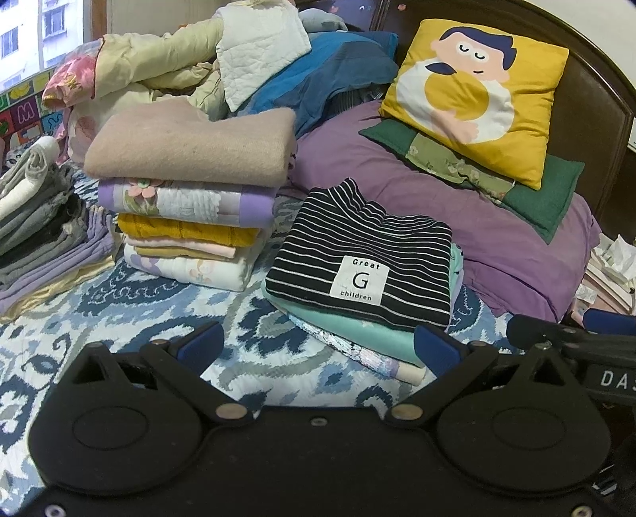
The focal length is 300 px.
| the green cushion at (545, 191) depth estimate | 39 centimetres |
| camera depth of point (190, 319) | 33 centimetres |
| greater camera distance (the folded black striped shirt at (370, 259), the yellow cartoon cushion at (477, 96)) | the yellow cartoon cushion |
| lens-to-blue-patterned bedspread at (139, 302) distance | 34 centimetres |
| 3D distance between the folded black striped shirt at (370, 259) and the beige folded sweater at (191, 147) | 20 centimetres |
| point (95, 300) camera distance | 34 centimetres |
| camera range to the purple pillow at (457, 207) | 44 centimetres |
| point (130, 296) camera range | 35 centimetres |
